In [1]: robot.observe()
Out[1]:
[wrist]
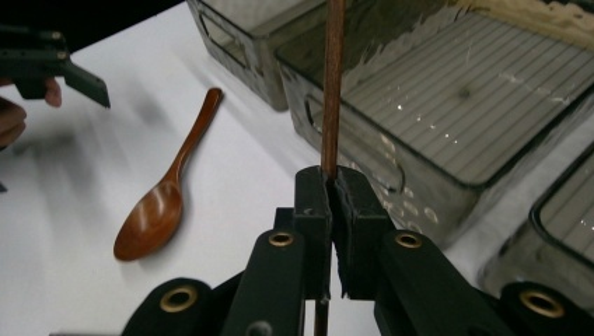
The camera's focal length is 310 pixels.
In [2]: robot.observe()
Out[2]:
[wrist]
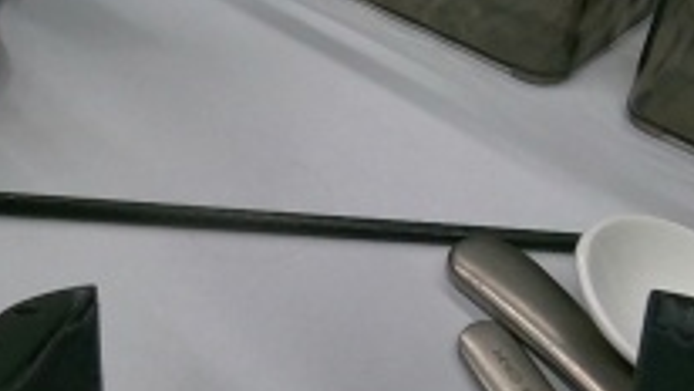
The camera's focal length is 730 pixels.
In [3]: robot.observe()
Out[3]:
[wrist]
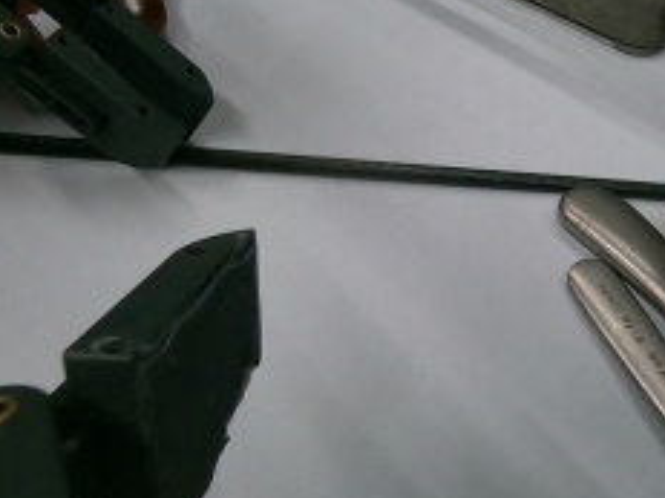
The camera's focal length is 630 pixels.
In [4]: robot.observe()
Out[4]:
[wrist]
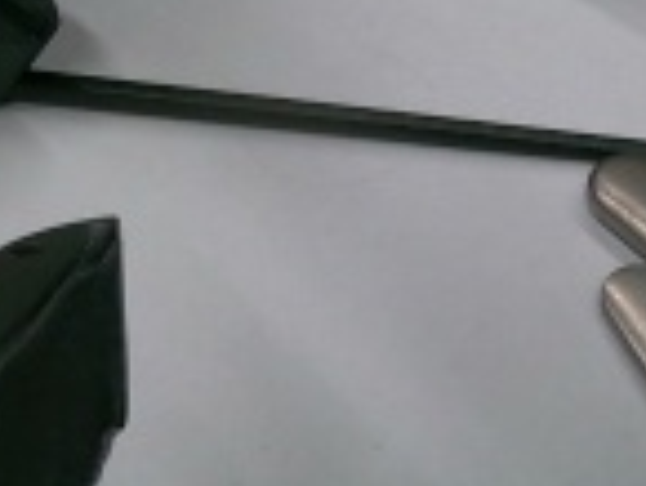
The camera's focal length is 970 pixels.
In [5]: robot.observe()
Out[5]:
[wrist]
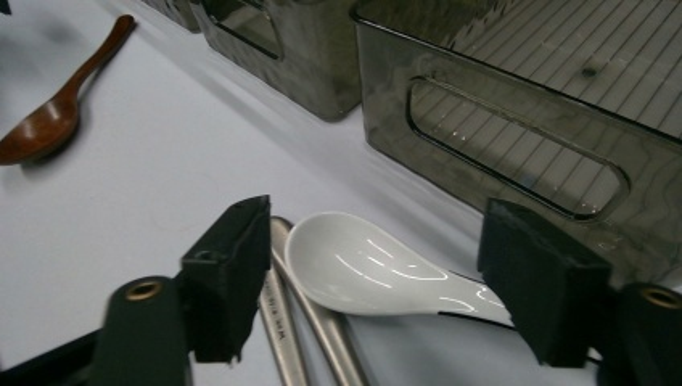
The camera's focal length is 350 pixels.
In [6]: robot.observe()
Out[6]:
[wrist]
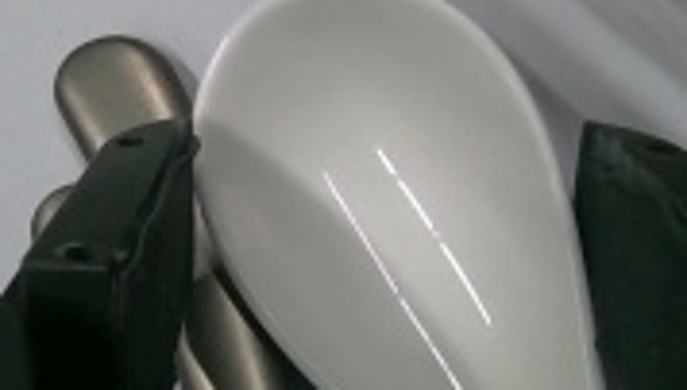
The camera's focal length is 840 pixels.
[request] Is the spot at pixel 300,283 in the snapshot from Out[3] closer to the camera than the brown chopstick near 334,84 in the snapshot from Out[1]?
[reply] no
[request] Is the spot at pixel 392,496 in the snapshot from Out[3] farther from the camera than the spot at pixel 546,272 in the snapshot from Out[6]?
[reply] yes
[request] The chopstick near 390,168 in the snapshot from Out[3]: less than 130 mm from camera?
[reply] no
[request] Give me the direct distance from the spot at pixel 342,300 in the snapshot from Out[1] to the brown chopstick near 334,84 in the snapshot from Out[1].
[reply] approx. 138 mm
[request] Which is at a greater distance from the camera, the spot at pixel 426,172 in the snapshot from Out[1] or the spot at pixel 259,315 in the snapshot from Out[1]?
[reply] the spot at pixel 426,172 in the snapshot from Out[1]
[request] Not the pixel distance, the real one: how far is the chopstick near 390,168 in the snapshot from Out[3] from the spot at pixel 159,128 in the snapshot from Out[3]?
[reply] approx. 67 mm
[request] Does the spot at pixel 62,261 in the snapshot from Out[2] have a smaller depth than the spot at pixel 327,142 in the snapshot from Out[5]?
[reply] yes
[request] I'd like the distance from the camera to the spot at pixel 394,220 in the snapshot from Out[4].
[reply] approx. 173 mm
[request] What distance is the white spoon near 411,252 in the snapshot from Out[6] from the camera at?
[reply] approx. 90 mm
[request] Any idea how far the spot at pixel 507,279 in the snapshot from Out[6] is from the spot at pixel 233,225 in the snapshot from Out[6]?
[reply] approx. 30 mm
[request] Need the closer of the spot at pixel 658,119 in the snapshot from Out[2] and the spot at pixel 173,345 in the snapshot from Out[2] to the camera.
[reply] the spot at pixel 173,345 in the snapshot from Out[2]
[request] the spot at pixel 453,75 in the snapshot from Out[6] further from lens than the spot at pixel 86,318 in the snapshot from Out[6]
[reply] yes
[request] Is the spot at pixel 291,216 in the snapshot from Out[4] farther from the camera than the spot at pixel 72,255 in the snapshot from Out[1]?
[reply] no
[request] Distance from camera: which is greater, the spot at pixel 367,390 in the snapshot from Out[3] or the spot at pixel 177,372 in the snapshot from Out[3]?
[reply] the spot at pixel 367,390 in the snapshot from Out[3]
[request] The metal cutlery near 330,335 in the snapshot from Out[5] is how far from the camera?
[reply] approx. 140 mm
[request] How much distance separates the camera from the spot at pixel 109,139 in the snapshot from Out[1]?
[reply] approx. 302 mm
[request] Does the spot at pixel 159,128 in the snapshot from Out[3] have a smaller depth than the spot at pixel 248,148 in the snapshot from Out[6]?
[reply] no
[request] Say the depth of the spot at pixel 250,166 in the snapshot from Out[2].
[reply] approx. 204 mm
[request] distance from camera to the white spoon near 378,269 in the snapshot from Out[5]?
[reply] approx. 146 mm
